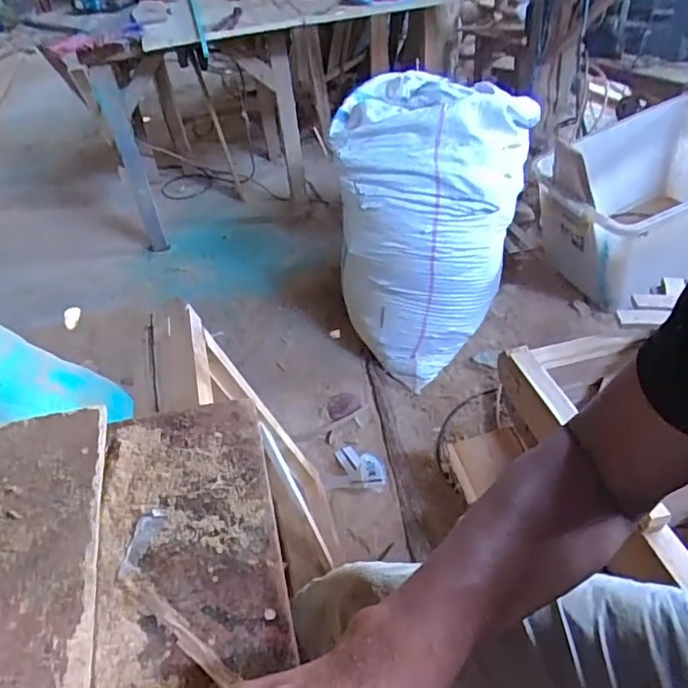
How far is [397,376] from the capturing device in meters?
1.593

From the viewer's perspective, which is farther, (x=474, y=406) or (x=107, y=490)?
(x=474, y=406)

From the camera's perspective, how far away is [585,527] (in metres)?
0.388

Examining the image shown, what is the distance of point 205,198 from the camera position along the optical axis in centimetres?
237.0

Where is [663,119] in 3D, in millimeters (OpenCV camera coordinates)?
(951, -668, 1704)

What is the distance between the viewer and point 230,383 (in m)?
1.089

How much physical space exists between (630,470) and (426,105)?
1.081m

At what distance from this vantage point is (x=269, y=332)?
5.738ft

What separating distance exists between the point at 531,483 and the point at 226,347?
143.1 cm

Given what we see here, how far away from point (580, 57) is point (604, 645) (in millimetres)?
1715

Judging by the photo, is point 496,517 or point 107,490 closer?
point 496,517

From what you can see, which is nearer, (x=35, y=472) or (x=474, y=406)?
(x=35, y=472)

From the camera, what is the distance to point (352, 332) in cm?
177.8

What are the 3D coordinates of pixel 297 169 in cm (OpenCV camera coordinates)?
(-17.6, -66.5, 218.2)

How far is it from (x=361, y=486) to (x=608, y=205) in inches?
49.78

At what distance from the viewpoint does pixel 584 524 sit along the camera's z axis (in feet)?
1.274

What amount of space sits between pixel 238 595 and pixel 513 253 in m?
1.729

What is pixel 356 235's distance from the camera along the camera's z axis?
1.457 m

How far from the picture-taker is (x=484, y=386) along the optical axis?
1.579 m

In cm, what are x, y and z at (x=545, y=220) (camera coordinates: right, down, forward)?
(58.7, -36.1, 166.9)

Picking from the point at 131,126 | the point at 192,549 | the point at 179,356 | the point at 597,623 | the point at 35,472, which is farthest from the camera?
the point at 131,126

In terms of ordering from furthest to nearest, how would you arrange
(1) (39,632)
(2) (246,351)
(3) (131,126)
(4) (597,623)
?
(3) (131,126), (2) (246,351), (4) (597,623), (1) (39,632)

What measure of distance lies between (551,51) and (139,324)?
1434 mm
